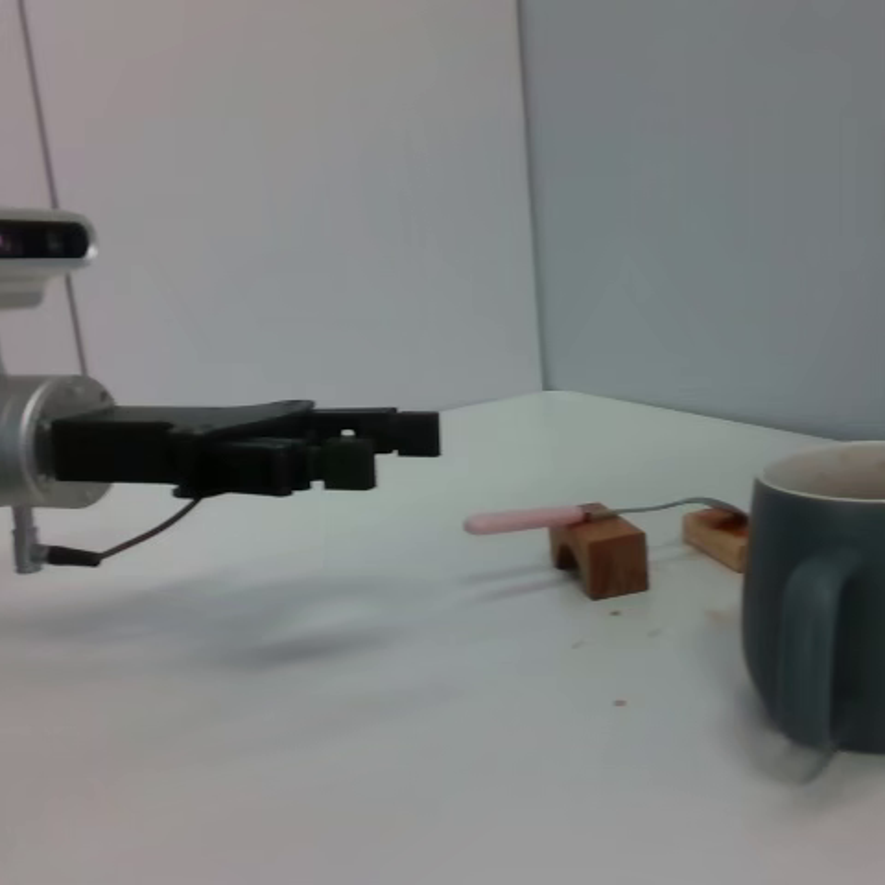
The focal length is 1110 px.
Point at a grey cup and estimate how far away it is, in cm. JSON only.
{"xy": [880, 585], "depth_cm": 35.2}
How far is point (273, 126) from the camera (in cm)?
90.3
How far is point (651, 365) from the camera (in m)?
0.938
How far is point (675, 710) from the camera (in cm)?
41.3
